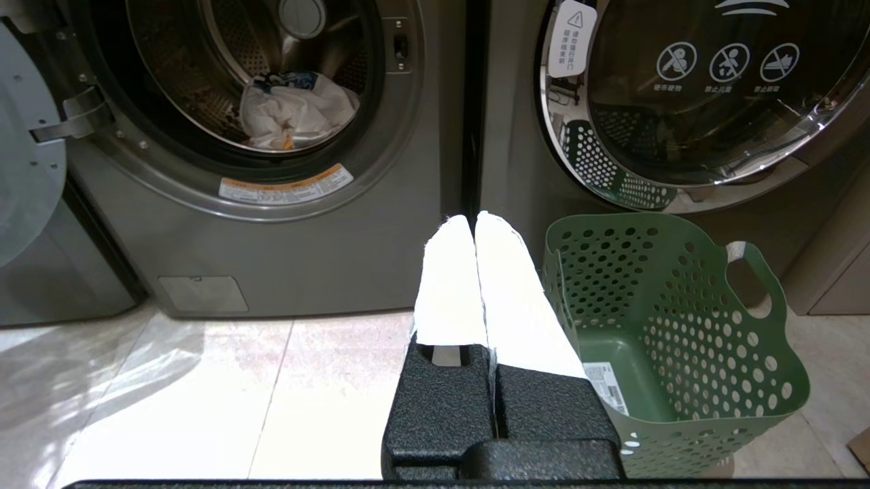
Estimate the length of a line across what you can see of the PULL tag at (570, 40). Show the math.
Real size ≈ 5.2 cm
Edge pixels: (552, 36), (589, 44)
Size in pixels = √((589 − 552)² + (44 − 36)²) = 38 px
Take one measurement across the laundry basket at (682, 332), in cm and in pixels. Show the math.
Real size ≈ 38.2 cm
Edge pixels: (629, 214), (735, 450)
Size in pixels = √((735 − 629)² + (450 − 214)²) = 259 px
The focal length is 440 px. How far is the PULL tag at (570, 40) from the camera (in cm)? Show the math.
Depth = focal length × real size ÷ size in pixels = 440 × 5.2 ÷ 38 = 60.2 cm
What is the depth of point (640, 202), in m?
0.752
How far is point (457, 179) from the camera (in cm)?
80.0
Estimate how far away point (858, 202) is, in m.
0.782
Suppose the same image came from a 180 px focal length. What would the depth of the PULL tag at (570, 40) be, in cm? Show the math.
Depth = focal length × real size ÷ size in pixels = 180 × 5.2 ÷ 38 = 24.6 cm
